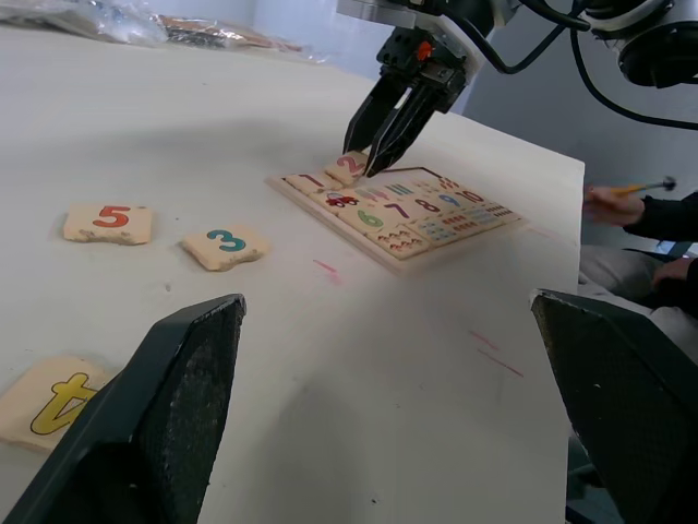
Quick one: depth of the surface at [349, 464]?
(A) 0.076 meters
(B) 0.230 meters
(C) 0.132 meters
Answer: (C) 0.132 meters
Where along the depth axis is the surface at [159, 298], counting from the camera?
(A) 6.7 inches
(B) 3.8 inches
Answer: (A) 6.7 inches
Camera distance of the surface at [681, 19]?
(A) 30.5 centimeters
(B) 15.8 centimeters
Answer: (A) 30.5 centimeters
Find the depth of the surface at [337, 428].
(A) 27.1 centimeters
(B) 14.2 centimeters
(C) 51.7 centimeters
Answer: (B) 14.2 centimeters
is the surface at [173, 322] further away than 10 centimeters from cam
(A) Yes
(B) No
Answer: (B) No
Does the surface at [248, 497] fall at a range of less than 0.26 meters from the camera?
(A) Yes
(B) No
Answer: (A) Yes
